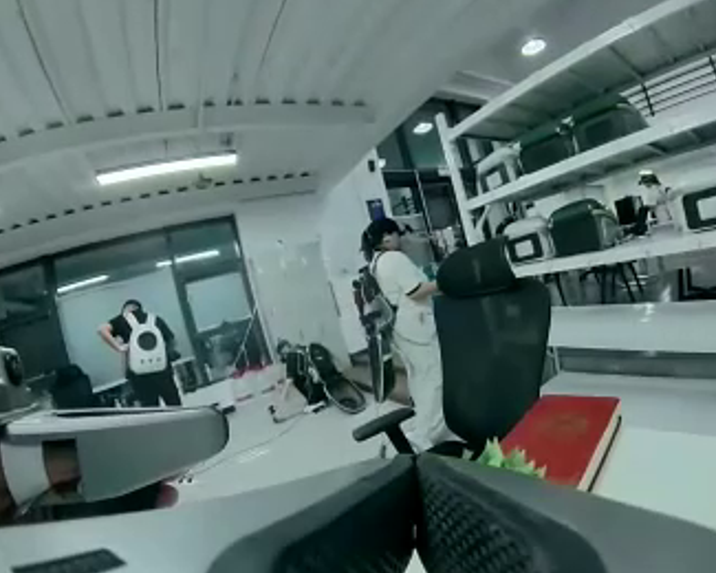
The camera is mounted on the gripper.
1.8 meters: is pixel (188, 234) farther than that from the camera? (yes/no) Yes
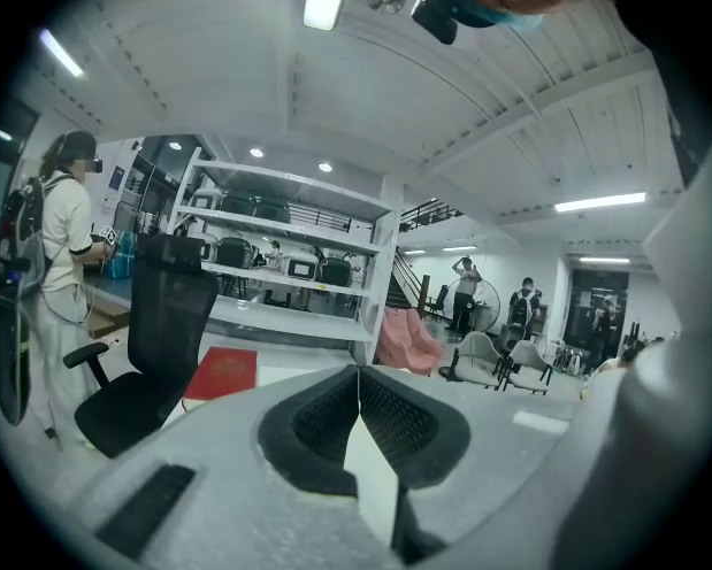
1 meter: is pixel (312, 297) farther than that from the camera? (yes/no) Yes
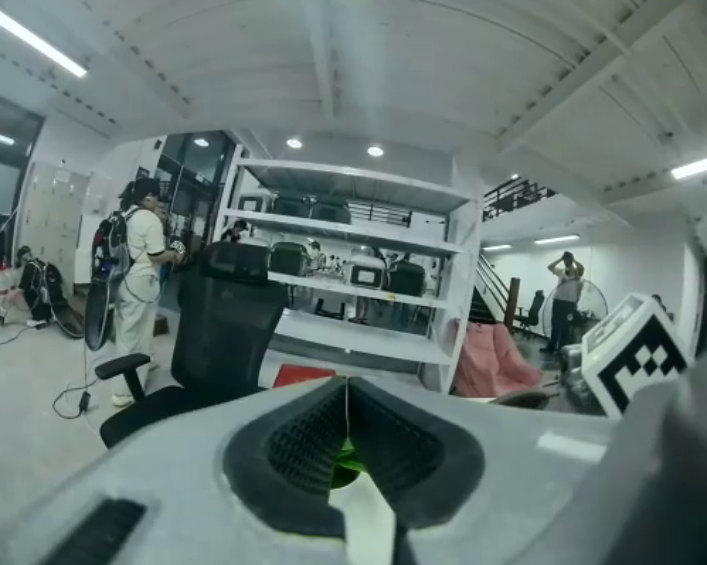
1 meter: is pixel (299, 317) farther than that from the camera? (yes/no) Yes
